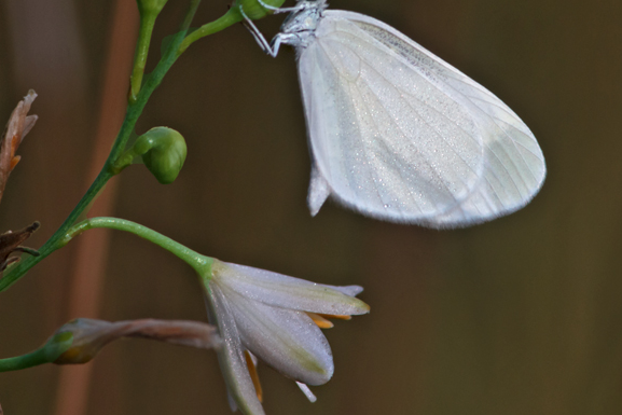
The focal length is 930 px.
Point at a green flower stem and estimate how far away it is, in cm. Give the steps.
Pixel: (148, 236)
Opposite edges: (73, 225), (212, 260)
Size in pixels = √((212 − 73)² + (260 − 225)²) = 143 px
Real size ≈ 1.1 cm
Distance = focal length × real size / size in pixels = 930 × 1.1 / 143 = 7.2 cm
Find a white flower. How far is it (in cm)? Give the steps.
Pixel: (273, 329)
Opposite edges: (221, 337), (368, 309)
Size in pixels = √((368 − 221)² + (337 − 309)²) = 150 px
Real size ≈ 1.2 cm
Distance = focal length × real size / size in pixels = 930 × 1.2 / 150 = 7.4 cm
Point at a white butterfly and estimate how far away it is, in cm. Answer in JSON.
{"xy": [399, 121], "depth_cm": 9.5}
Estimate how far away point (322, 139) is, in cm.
9.2
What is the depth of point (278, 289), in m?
0.074
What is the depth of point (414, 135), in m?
0.095
